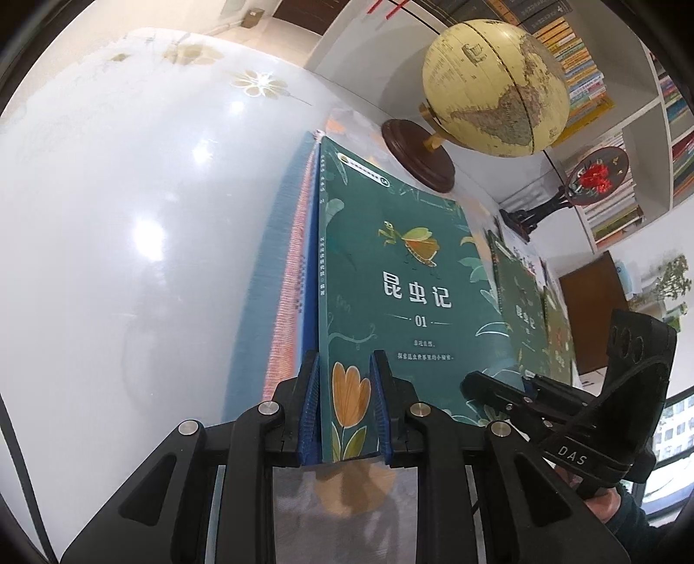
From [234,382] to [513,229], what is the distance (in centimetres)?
59.2

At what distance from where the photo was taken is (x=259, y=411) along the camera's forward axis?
0.075m

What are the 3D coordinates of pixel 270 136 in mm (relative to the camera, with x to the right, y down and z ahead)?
(-64, -130, 195)

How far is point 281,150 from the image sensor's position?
195mm

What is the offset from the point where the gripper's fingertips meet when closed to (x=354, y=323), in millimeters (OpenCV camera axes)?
(5, -16, 10)

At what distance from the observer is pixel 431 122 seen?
0.891ft

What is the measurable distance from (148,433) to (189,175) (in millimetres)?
153

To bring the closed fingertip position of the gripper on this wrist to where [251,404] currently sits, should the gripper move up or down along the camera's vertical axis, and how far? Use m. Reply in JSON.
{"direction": "down", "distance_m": 0.023}

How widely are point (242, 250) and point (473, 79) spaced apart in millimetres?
245

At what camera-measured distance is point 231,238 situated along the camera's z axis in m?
0.145

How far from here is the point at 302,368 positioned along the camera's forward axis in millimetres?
105

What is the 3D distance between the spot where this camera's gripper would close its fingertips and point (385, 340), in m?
0.029

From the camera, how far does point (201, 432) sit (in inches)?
2.48

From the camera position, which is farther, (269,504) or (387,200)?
(387,200)

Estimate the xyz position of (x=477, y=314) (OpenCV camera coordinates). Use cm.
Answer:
(10.7, 2.1, 19.5)

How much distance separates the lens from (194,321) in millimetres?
117

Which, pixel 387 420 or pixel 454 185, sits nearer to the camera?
pixel 387 420

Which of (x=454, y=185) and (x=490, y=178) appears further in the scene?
(x=490, y=178)

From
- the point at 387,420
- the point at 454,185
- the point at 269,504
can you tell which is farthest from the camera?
the point at 454,185

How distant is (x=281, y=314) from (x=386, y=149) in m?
0.249

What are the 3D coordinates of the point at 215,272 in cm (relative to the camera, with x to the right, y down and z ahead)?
(-7.0, -0.8, 13.2)

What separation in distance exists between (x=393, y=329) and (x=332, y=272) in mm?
49

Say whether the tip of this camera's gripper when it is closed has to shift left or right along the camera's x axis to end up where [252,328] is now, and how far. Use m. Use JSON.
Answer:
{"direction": "left", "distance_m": 0.048}

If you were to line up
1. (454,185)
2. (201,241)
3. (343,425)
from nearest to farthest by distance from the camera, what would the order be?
(343,425) < (201,241) < (454,185)

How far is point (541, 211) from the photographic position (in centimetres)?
45.6

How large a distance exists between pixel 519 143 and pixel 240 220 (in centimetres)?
27.3

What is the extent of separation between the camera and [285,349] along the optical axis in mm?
134
